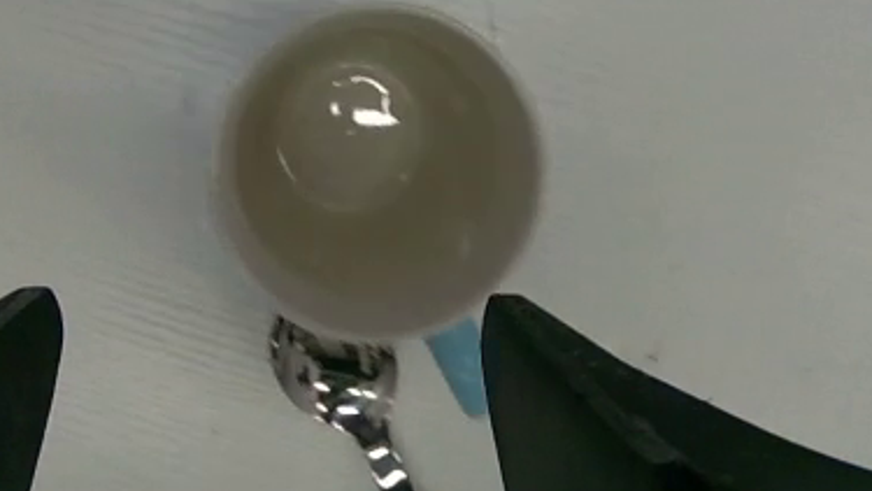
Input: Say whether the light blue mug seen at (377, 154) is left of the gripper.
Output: no
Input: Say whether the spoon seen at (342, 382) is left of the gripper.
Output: no
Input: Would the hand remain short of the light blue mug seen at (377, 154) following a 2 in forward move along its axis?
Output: yes
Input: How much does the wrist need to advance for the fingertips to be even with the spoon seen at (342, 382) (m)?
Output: about 0.071 m
